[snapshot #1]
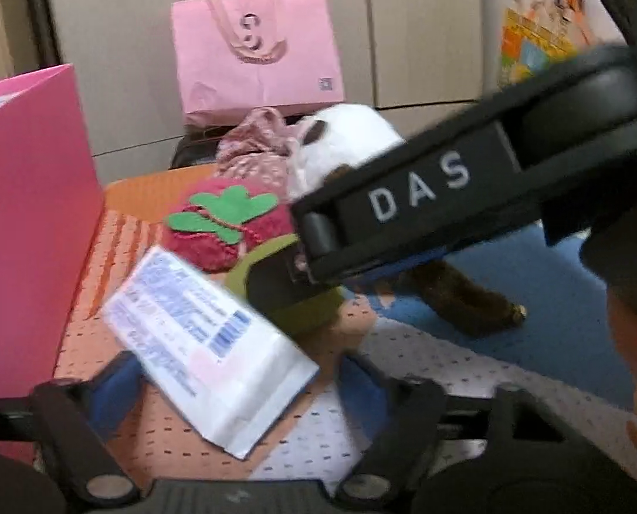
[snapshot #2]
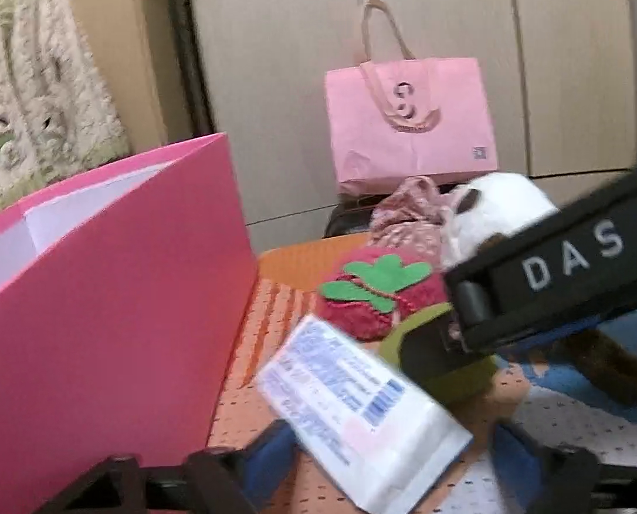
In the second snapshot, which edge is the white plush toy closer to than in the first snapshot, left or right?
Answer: Right
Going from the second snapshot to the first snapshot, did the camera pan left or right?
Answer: Right
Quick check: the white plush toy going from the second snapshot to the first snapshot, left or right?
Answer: Left
